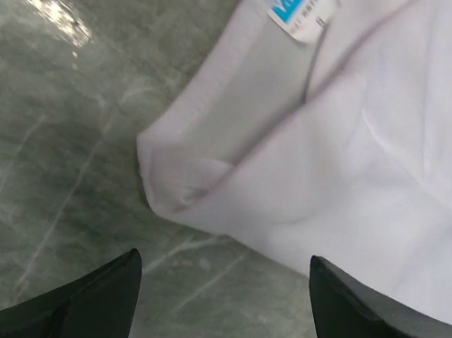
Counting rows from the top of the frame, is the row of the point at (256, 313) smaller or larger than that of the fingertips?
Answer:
Larger.
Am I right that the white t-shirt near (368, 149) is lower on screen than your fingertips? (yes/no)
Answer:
No.
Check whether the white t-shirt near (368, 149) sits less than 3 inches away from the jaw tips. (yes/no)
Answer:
No.
